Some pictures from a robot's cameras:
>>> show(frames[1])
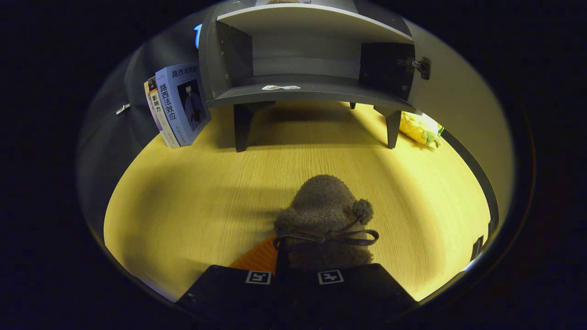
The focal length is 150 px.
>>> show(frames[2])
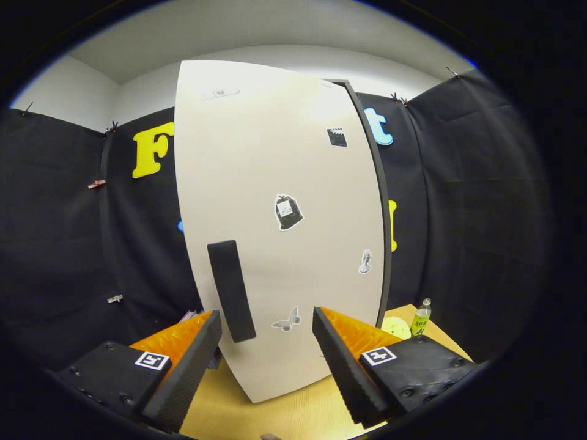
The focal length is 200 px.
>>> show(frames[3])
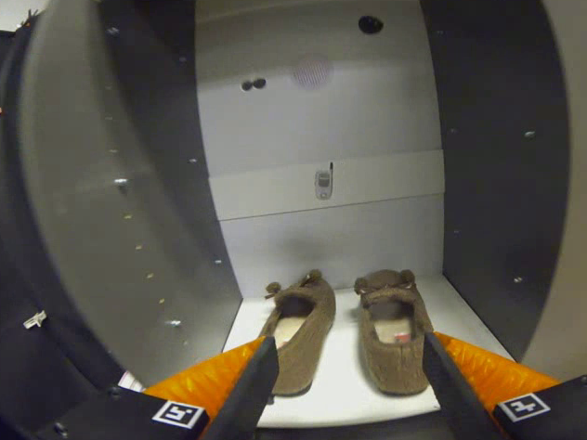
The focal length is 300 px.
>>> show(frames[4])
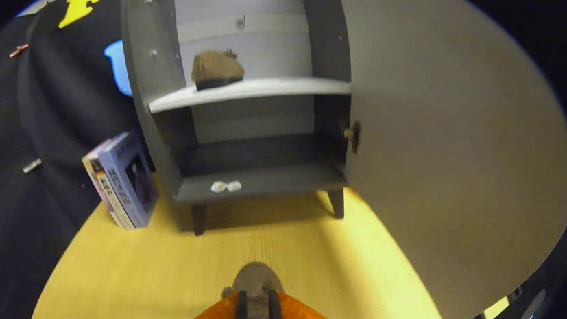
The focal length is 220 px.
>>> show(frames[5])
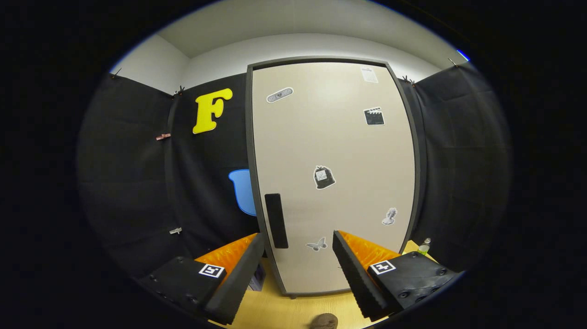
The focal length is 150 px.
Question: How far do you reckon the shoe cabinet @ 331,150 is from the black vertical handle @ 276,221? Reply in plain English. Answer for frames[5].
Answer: It's about 18.3 centimeters.

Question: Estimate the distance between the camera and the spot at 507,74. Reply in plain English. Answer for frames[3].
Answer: Looks like 19.2 centimeters.

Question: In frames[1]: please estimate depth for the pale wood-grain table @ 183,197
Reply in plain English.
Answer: 18.1 centimeters, roughly.

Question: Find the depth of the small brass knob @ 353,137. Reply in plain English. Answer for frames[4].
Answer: Its depth is about 36.6 centimeters.

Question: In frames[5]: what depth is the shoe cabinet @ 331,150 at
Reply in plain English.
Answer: 25.6 centimeters.

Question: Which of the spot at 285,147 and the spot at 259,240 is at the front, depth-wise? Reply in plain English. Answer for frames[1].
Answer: Looks like the spot at 259,240.

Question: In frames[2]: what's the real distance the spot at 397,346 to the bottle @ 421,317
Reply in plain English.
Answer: Roughly 58.2 centimeters.

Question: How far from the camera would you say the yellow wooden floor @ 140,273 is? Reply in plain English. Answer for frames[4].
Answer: Depth: 31.4 centimeters.

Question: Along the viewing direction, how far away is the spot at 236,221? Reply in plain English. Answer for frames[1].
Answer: Its depth is about 16.6 centimeters.

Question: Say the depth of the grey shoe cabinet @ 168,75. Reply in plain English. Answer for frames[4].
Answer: Depth: 41.1 centimeters.

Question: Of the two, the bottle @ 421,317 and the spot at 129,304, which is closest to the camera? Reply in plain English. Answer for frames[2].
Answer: The bottle @ 421,317 is the nearer one.

